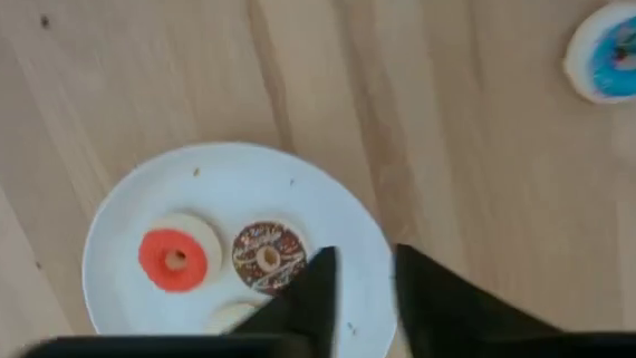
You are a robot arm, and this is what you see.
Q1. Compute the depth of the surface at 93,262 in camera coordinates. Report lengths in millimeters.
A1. 228

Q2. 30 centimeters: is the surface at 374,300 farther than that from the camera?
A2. No.

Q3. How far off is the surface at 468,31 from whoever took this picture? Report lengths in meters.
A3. 0.198

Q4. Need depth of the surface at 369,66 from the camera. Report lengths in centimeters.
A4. 20.5

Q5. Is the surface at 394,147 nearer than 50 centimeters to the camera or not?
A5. Yes.

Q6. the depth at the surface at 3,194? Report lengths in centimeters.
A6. 24.1

